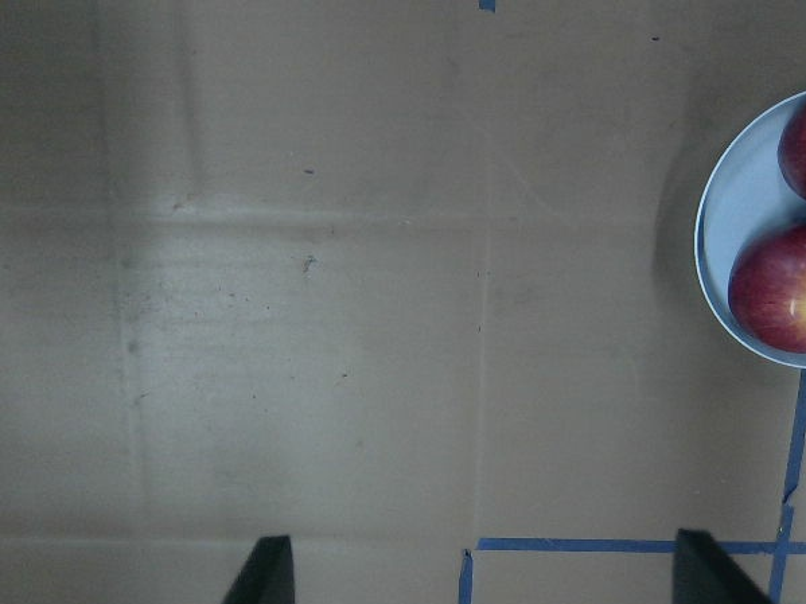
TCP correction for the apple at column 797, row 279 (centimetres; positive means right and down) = (+19.8, -6.5)
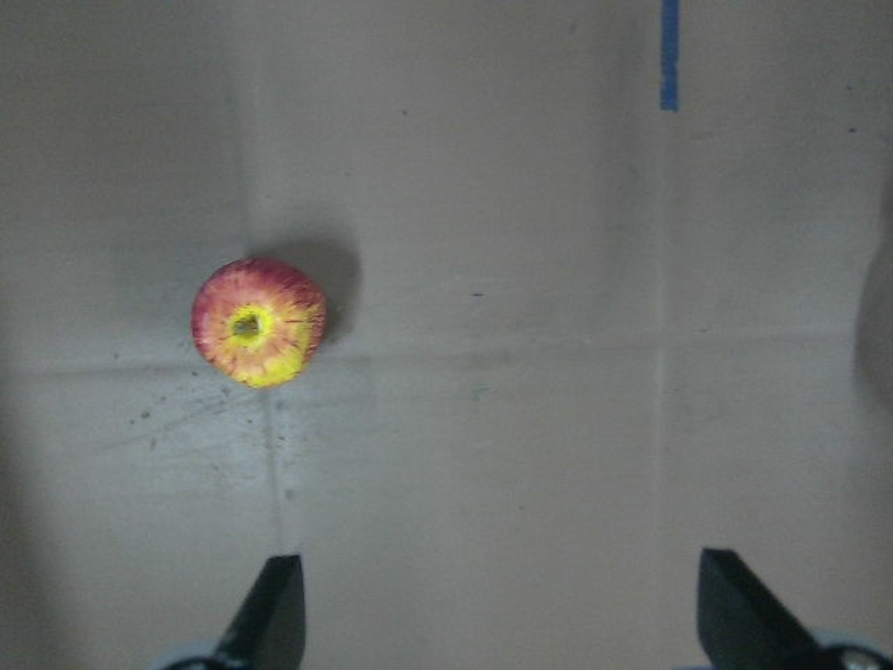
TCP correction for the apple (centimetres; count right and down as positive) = (-11.0, -5.5)
